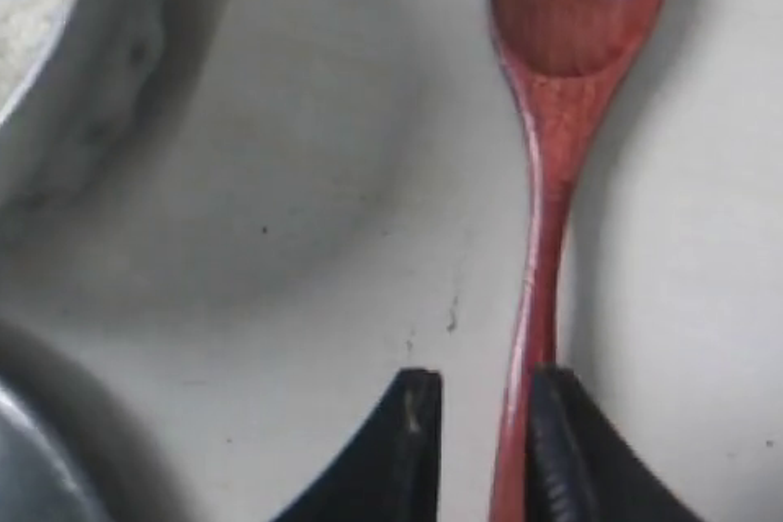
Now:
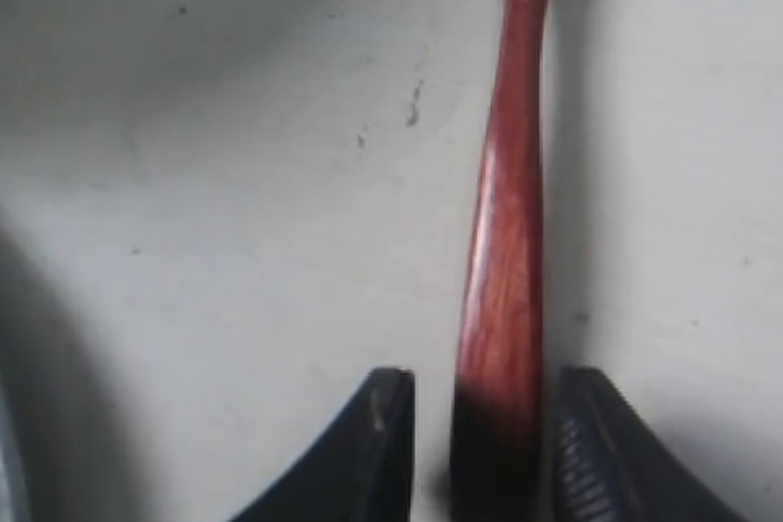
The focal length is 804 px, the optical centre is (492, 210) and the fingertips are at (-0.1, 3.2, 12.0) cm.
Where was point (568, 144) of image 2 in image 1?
[583, 347]
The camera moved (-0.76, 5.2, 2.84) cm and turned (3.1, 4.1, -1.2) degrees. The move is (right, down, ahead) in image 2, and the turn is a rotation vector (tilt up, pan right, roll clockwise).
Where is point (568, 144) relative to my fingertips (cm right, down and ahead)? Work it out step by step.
Same point in image 1: (583, 347)
Lens distortion: small
Corrected for the turn = (583, 347) rotated by (-3.1, -4.1, 1.2) degrees = (522, 393)
Parallax in y = 393 - 144 = 249 px
Pixels from centre = 393 - 210 = 183 px
Depth = (focal length · move down - pixels from centre · move ahead) / parallax = (804 · 5.2 - 183 · 2.84) / 249 = (4180.8 - 519.72) / 249 = 3661.08 / 249 = 14.7 cm
Right of the camera = (x - centre x) · depth / focal length = (568 - 492) · 14.7 / 804 = 1.4 cm
Down from the camera = (y - centre y) · depth / focal length = (144 - 210) · 14.7 / 804 = -1.2 cm
Offset = (right, down, depth) - fingertips = (1.4, -1.2, 14.7) - (-0.1, 3.2, 12.0) = (1.5, -4.4, 2.7) cm
If I closed now, would that point be between the fingertips? no
